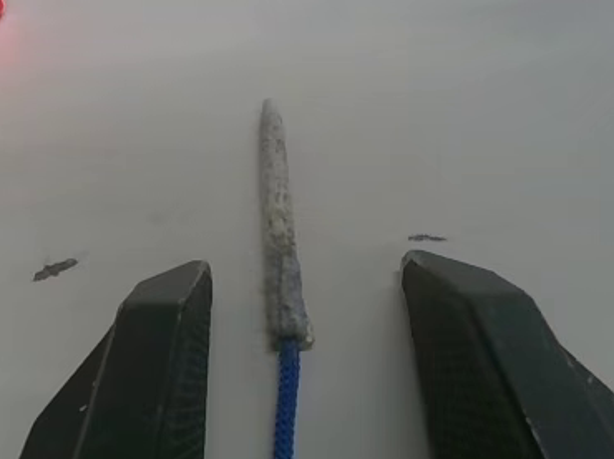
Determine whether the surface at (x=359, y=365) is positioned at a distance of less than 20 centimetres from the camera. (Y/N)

Y

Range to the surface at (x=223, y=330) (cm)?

Measured from the camera, the surface at (x=223, y=330) is 10.1 centimetres away.

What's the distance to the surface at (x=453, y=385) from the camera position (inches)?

From the viewpoint of this photo, the surface at (x=453, y=385) is 3.2 inches away.

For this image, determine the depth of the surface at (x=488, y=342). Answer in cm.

The distance between the lens and the surface at (x=488, y=342) is 7.2 centimetres.

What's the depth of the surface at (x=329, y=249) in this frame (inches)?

Looking through the camera, the surface at (x=329, y=249) is about 4.4 inches away.

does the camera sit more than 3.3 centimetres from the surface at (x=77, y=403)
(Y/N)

Y

